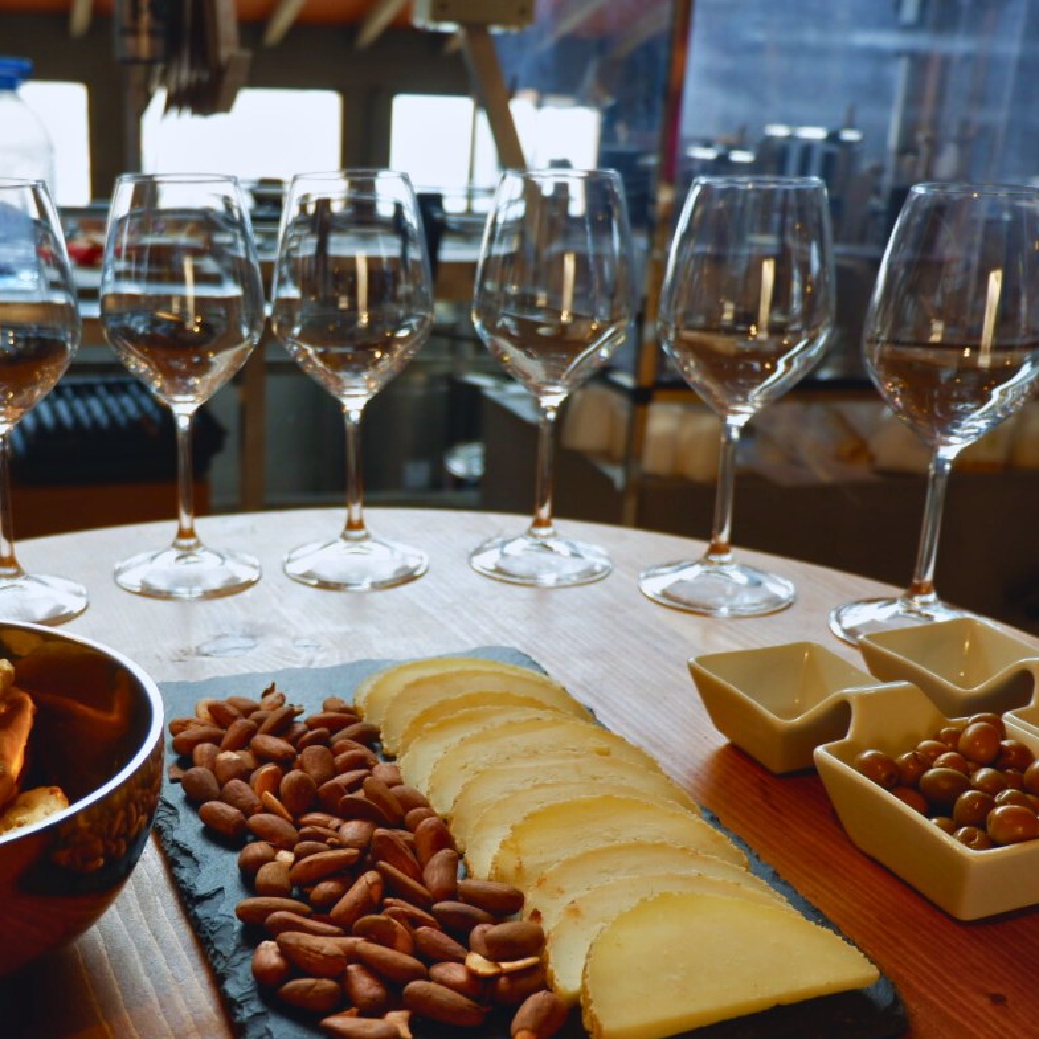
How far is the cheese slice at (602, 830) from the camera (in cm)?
59.7
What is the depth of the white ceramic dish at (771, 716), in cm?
76.9
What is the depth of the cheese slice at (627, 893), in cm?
53.4
